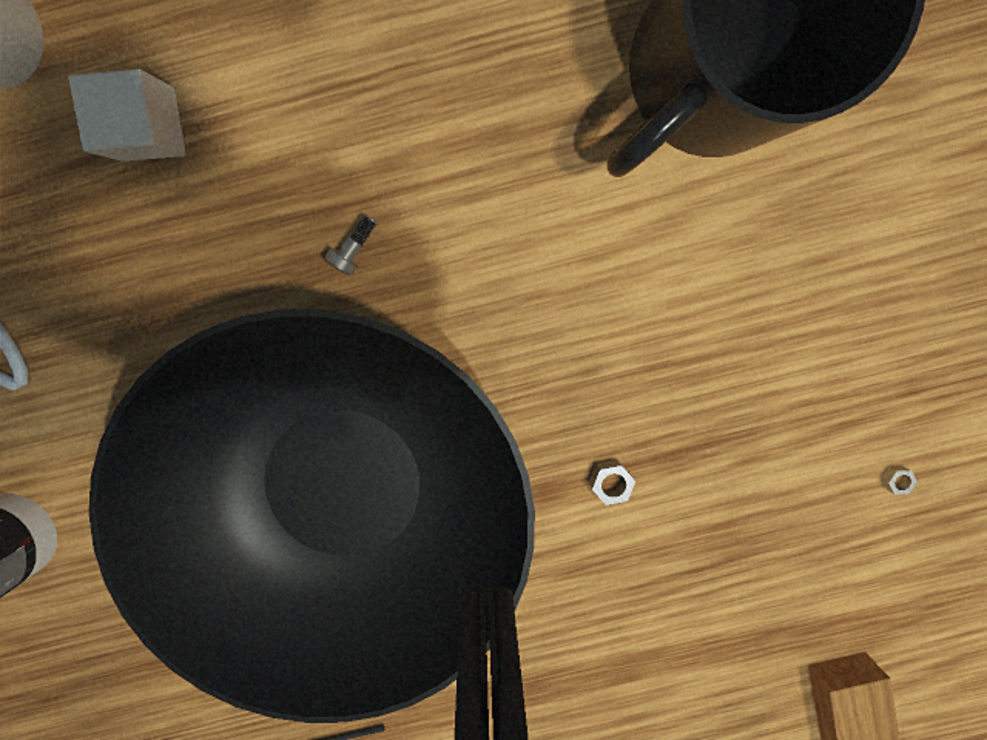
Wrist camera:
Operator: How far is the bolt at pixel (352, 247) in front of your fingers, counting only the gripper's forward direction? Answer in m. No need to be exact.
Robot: Roughly 0.16 m.
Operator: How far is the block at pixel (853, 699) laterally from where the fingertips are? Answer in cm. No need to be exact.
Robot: 20 cm right to line up with the block at pixel (853, 699).
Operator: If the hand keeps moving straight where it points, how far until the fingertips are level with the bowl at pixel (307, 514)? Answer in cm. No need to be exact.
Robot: 16 cm more.
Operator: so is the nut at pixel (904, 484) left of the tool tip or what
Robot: no
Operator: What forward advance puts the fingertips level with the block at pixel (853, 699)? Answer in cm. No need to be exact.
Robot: 14 cm forward.
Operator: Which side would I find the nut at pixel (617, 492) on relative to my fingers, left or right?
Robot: right
